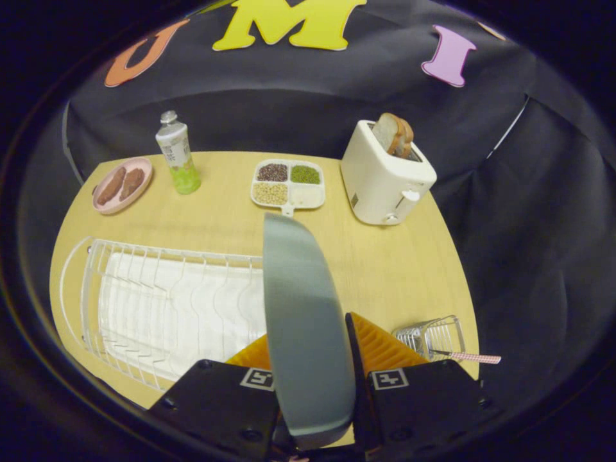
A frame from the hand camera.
Prompt: depth from camera for the green drink bottle located at <178, 157>
(in centimeters)
Response: 32.2

Prompt: Which is farther from the spot the photo was taken from, the white toaster located at <385, 183> or point <201, 128>?
Response: point <201, 128>

Prompt: point <376, 240> further than 55 centimetres from cam
Answer yes or no.
Response: no

Prompt: Compute the depth of point <376, 151> in camera coordinates. (in centimeters)
Response: 33.3

Prompt: Tell me how far into the scene point <162, 275> sits, measured from the camera. (in centimeters)
Response: 29.2

Prompt: The wooden table located at <388, 263> is how far from the camera in centimeters?
Response: 40.3

Prompt: I want to know how far point <491, 203> is from the camera. (in centimeters)
Response: 57.7

